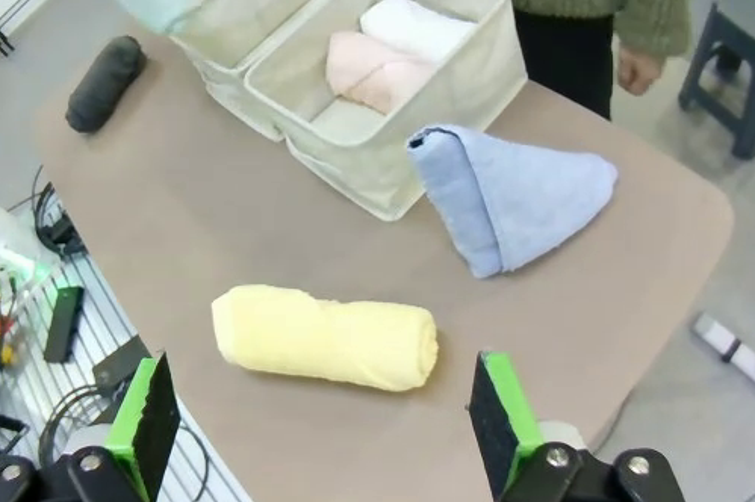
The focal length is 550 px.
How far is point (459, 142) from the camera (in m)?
0.447
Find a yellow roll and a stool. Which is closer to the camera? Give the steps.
Yellow roll: pixel (326, 339), depth ≈ 51.5 cm
Stool: pixel (734, 41), depth ≈ 113.6 cm
Comparison: 51.5 < 113.6
Answer: yellow roll
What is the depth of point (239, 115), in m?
0.819
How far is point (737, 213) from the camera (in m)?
1.273
